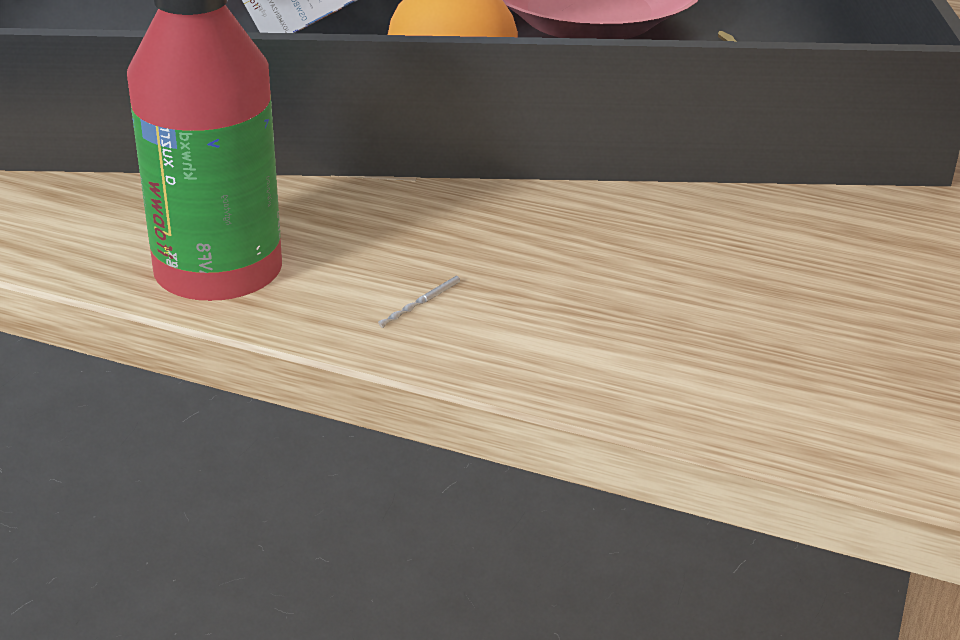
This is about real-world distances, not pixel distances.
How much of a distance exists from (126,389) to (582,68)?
1067 millimetres

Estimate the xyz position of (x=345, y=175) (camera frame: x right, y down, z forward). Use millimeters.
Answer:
(-69, -74, 729)

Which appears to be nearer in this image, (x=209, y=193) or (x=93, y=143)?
(x=209, y=193)

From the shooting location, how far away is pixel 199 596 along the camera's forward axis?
137.1 centimetres

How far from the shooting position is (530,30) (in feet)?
2.89

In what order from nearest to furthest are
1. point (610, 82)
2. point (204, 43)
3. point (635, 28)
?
point (204, 43), point (610, 82), point (635, 28)

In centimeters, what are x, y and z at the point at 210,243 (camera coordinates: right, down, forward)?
(-11.7, -3.3, 61.6)

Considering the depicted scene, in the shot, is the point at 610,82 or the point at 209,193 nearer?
the point at 209,193

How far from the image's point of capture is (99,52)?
0.69 metres

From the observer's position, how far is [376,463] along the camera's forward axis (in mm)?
1538

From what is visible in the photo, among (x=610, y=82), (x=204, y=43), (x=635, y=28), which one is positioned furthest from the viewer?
(x=635, y=28)

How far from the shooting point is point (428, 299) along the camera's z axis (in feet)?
2.08

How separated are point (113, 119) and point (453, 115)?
171 mm

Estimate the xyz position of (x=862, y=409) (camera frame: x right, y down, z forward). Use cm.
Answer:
(15.6, 3.7, 57.8)

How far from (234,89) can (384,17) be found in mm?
327

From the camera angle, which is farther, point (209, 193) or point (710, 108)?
point (710, 108)

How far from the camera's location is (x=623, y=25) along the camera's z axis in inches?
33.02

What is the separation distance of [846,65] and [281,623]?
854 millimetres

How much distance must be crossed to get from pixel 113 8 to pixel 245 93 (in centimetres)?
35.2

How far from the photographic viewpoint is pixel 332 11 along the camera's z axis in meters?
0.79

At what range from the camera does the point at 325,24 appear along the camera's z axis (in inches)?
34.70

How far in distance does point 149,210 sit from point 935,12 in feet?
1.36

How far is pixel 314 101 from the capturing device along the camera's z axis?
705 mm
